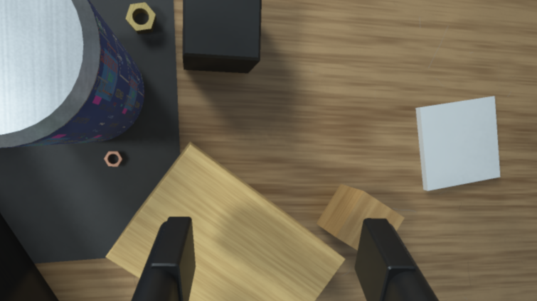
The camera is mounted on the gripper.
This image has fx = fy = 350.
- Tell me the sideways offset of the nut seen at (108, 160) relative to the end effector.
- 10.2 centimetres left
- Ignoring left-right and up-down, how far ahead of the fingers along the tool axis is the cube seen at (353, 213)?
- Around 8.5 centimetres
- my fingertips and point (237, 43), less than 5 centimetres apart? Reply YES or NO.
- NO
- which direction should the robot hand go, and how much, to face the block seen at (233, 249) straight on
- 1.7 centimetres left / 2.2 centimetres down
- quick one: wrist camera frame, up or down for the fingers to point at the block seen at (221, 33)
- Up
